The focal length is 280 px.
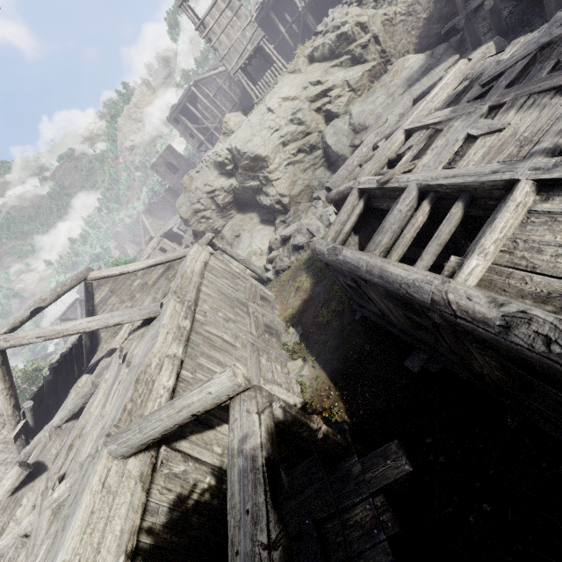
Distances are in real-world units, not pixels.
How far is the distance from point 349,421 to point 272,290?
27.9 ft

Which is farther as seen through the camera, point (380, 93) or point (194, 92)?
point (194, 92)

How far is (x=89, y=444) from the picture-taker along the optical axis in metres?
5.45

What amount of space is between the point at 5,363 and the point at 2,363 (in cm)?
14

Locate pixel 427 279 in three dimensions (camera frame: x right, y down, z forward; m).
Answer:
(2.24, -0.02, 4.30)

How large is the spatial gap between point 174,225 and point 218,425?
3462 cm

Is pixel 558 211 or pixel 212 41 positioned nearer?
pixel 558 211

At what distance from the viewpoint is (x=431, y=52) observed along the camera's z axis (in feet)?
52.6

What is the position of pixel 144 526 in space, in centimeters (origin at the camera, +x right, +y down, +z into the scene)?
(-192, 346, 396)

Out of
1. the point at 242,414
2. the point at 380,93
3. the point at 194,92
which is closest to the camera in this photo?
the point at 242,414

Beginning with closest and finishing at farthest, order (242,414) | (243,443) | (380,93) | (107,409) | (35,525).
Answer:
(243,443)
(242,414)
(35,525)
(107,409)
(380,93)

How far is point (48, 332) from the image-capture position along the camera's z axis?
841 cm

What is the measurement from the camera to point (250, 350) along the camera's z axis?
9.21 m

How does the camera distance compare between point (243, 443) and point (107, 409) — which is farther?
point (107, 409)

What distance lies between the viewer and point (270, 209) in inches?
739

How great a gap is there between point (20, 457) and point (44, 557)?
10.2 m

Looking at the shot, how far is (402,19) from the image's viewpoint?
1647 cm

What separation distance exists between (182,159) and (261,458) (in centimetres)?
6089

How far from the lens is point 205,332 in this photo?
8.38 m

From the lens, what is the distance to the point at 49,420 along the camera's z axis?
11.8 metres

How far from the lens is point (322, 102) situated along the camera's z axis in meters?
16.8

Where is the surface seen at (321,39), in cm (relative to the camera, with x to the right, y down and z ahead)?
(250, -1473, 1717)

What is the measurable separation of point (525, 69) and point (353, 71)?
44.4 ft
